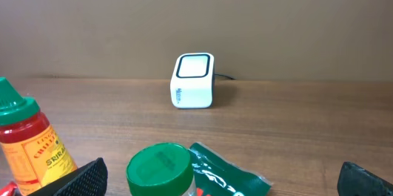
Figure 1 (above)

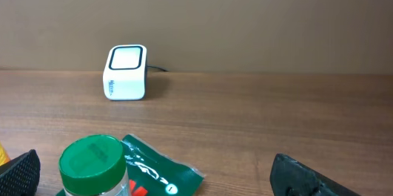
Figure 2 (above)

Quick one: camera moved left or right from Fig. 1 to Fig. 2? right
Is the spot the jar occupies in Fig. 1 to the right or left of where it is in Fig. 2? right
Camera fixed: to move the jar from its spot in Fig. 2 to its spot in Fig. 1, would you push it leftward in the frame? no
